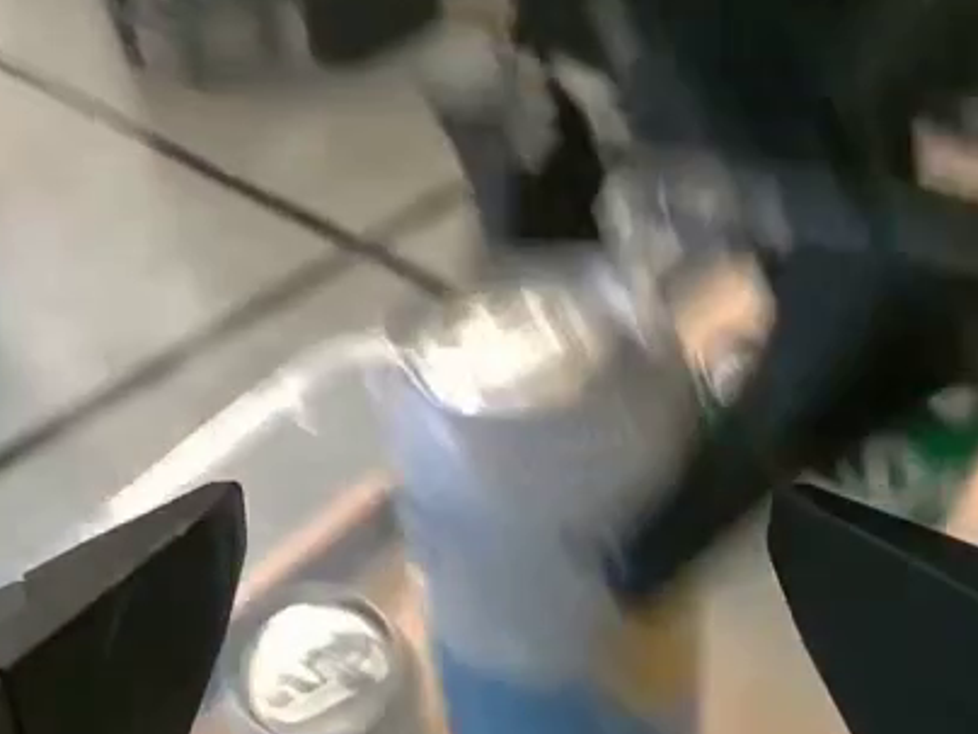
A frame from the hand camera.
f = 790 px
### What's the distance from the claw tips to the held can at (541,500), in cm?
3.8

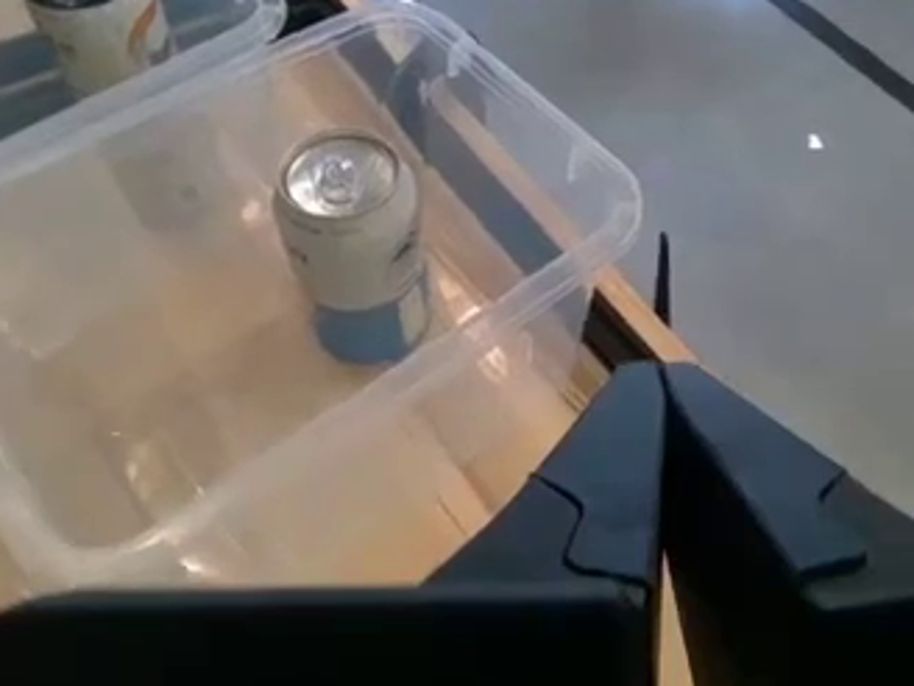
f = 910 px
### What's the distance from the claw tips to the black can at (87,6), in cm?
42.2

